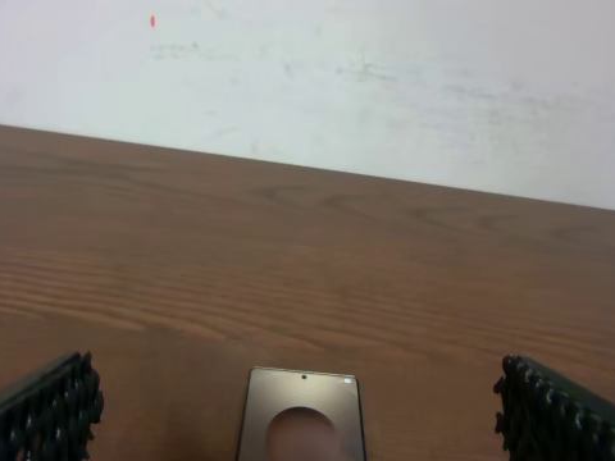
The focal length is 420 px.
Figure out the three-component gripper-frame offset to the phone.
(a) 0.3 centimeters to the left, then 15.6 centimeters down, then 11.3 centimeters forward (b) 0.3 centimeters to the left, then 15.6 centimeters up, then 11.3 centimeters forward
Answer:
a
